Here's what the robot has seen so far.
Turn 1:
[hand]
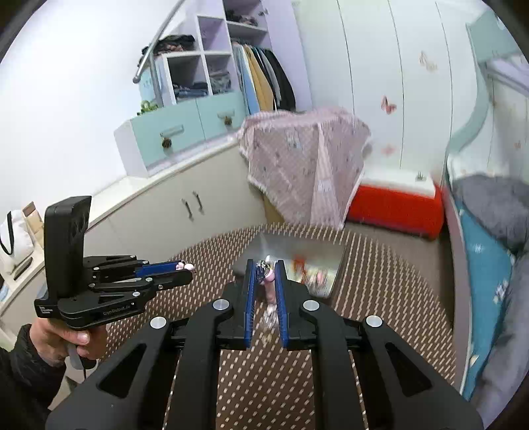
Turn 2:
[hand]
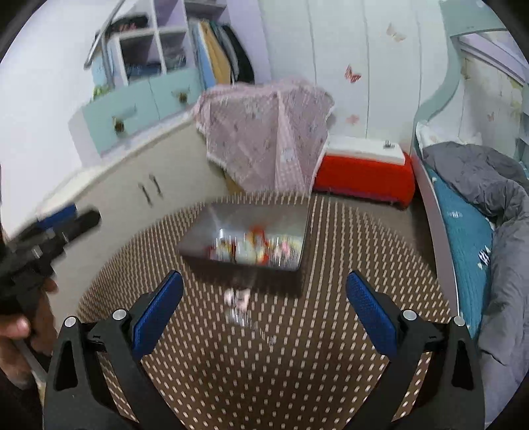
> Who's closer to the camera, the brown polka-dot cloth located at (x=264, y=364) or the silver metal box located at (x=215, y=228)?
the brown polka-dot cloth
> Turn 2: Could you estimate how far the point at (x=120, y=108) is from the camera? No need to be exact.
63cm
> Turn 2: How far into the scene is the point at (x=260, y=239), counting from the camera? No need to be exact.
29cm
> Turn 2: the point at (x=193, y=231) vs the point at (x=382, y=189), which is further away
the point at (x=382, y=189)
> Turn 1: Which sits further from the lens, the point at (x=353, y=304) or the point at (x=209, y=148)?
the point at (x=209, y=148)
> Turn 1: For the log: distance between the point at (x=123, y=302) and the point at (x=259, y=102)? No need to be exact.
130cm
